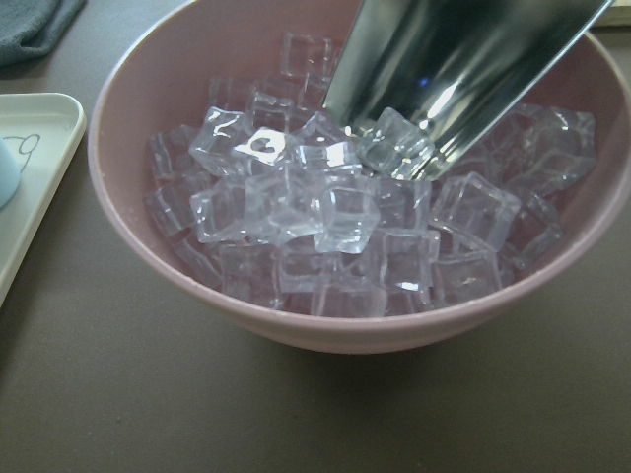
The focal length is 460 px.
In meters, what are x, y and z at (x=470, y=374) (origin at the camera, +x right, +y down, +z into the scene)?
(0.070, 0.062, 0.208)

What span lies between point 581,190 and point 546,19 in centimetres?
6.1

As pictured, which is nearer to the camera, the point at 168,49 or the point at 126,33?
the point at 168,49

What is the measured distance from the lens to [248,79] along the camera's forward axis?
0.804 feet

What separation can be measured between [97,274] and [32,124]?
0.479 feet

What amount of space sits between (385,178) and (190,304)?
11.9 cm

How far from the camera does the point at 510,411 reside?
0.199 metres

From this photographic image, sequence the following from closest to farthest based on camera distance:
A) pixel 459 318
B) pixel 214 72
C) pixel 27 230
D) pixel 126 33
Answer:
pixel 459 318 → pixel 214 72 → pixel 27 230 → pixel 126 33

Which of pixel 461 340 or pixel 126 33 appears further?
pixel 126 33

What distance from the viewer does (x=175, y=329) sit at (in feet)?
0.755

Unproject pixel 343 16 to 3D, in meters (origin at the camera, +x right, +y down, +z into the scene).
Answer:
(0.015, -0.119, 0.245)

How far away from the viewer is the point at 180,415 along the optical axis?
0.679 ft

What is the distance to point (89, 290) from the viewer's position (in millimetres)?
245

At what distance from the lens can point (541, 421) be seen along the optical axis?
7.69 inches

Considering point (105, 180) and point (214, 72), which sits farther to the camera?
point (214, 72)

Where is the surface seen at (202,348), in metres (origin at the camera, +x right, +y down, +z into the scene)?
(-0.055, 0.053, 0.224)

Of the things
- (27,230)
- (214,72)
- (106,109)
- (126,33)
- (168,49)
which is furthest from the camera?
(126,33)

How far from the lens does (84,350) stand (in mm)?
227

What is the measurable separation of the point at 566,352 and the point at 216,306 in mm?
168

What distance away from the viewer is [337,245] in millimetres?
184

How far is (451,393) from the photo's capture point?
0.670ft

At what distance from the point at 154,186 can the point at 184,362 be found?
0.085 metres

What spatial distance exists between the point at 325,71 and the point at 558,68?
0.369 ft
